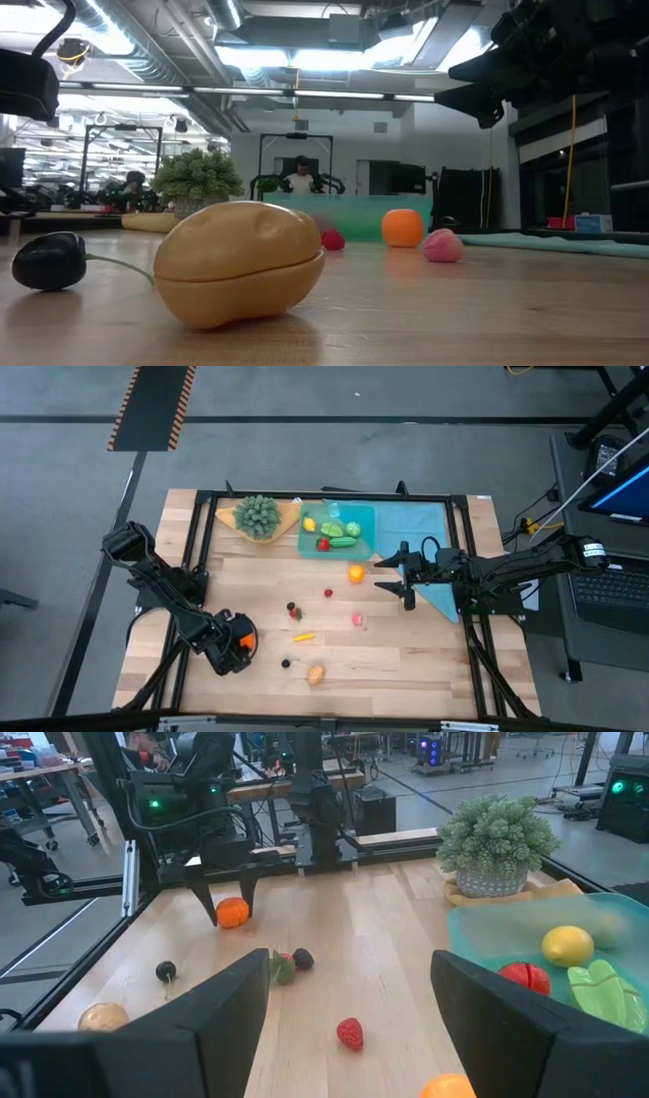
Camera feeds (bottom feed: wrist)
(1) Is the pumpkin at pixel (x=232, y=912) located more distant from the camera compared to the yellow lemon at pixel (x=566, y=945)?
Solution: Yes.
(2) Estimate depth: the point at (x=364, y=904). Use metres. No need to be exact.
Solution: Roughly 0.53 m.
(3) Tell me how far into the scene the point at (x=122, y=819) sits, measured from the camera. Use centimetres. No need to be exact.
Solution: Roughly 61 cm.
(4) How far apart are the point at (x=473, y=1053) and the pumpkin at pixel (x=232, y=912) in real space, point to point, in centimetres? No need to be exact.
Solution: Roughly 46 cm.
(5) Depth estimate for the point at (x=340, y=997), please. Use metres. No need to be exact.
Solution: Roughly 0.36 m.
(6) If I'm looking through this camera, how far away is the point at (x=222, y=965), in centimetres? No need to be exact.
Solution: Roughly 43 cm.
